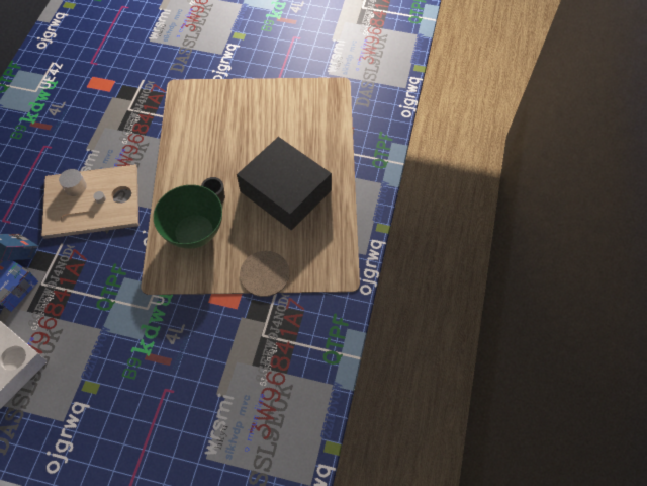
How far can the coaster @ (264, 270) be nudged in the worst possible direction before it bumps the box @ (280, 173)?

5.3 cm

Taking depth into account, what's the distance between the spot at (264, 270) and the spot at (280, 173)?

17.5 cm

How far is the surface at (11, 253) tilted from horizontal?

90 deg

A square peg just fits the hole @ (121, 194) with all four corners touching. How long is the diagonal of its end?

3.7 cm

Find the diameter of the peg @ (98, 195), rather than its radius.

1.8 cm

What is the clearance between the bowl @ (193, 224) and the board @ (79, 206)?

5.9 cm

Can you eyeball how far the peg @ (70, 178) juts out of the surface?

2.9 cm

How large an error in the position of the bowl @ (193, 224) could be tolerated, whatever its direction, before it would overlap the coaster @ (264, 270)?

6.6 cm

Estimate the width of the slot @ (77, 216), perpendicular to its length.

1.9 cm

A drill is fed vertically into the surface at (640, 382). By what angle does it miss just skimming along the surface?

0 deg

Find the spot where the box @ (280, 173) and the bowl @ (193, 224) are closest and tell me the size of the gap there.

5.6 cm

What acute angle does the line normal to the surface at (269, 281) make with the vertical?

0 deg

